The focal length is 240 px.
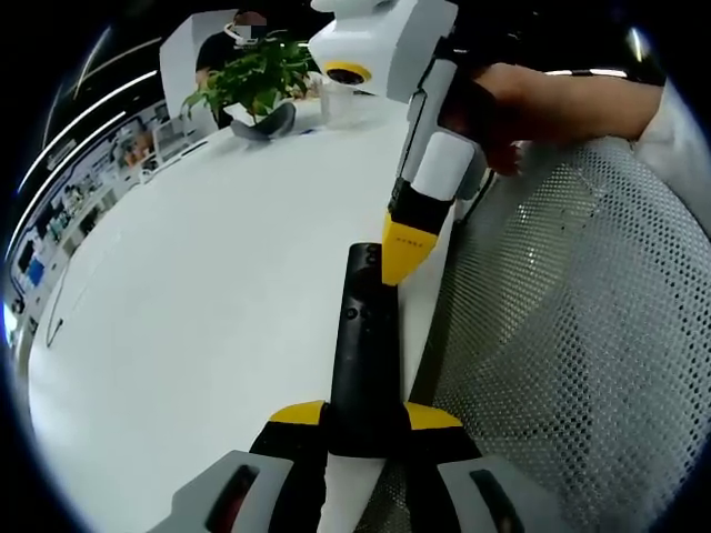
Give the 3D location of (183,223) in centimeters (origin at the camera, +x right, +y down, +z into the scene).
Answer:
(-27.1, -9.3, 25.9)

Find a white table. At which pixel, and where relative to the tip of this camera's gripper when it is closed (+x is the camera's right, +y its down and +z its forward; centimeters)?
(200, 311), offset (-14.3, -2.9, 4.2)

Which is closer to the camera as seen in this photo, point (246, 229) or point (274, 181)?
point (246, 229)

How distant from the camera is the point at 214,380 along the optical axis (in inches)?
5.16

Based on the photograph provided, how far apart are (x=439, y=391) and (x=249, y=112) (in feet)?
2.343

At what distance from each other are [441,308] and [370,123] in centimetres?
56.1

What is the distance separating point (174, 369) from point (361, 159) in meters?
0.369

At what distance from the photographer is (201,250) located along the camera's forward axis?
217 millimetres

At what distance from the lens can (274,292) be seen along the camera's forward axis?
17.8 centimetres

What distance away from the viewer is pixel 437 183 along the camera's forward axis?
9.2 centimetres

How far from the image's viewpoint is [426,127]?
0.080 metres

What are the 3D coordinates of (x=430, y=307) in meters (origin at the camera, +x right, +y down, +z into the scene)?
(0.046, 0.015, 0.167)

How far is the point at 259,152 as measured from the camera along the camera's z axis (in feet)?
1.357

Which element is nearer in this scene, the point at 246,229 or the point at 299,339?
the point at 299,339

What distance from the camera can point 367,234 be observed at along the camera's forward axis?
21.7 centimetres

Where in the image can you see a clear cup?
(336, 98)

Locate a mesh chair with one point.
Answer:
(567, 333)

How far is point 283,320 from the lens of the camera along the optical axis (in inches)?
6.39

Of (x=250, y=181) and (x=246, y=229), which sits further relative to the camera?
(x=250, y=181)

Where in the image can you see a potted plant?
(258, 77)

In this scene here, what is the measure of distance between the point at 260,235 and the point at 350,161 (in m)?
0.202

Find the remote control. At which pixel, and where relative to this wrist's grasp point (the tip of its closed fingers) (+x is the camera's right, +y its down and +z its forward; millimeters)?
[362,355], offset (0, -13, -2)
